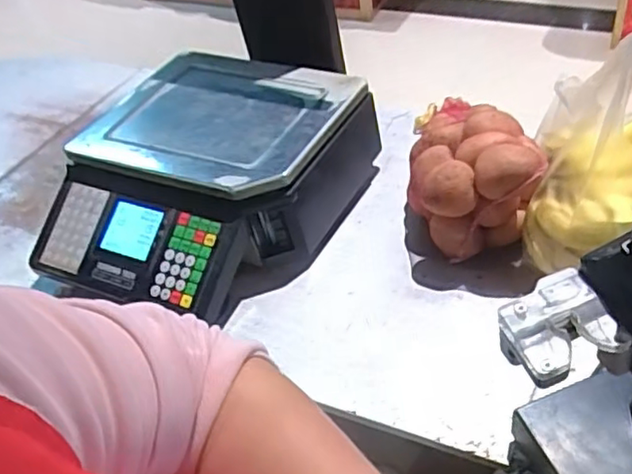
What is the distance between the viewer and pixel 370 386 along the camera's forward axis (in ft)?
2.394

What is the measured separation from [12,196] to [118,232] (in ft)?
1.102

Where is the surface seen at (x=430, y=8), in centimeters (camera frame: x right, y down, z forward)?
(46.6, -89.3, 251.7)

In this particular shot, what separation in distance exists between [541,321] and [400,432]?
386mm

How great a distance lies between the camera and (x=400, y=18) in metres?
2.624

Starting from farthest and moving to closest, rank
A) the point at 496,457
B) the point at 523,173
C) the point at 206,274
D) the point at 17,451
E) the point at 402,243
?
1. the point at 402,243
2. the point at 206,274
3. the point at 523,173
4. the point at 496,457
5. the point at 17,451

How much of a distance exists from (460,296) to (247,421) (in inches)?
20.29

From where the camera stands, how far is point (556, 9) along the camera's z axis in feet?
7.312

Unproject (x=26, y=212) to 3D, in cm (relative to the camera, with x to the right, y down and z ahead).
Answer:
(-46.4, -3.4, 109.6)

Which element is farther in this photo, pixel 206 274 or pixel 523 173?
pixel 206 274

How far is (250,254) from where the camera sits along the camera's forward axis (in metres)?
0.867

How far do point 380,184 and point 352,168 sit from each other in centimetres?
8.6

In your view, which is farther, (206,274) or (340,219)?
(340,219)

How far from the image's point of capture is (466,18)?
2396 millimetres

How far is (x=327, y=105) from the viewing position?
0.868 meters

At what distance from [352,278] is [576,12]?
1814mm

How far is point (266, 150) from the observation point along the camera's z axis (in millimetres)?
826

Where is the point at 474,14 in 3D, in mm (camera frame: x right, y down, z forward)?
(616, -836, 2398)

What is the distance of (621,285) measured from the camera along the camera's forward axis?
1.060 feet

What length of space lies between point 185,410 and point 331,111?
0.601 metres

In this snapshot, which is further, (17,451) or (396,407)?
(396,407)

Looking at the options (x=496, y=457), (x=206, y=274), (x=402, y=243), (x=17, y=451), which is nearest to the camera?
(x=17, y=451)

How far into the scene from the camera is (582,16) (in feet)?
7.266
